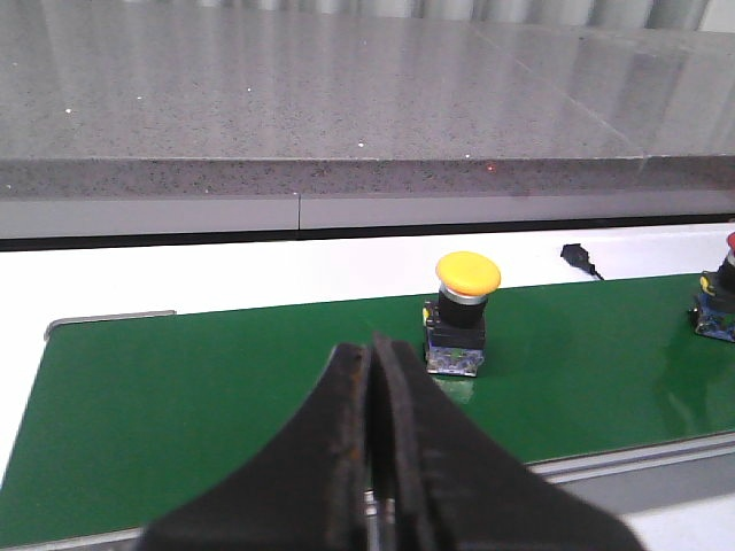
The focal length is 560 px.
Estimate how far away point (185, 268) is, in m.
0.538
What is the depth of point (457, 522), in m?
0.059
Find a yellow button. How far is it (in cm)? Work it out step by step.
Location: (471, 274)
Opposite edges: (436, 273), (500, 273)
Size in pixels = 500 - 436 = 64 px
Physical size: about 3.6 cm
Distance = focal length * physical size / size in pixels = 560 * 3.6 / 64 = 31.5 cm
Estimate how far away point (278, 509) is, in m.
0.061
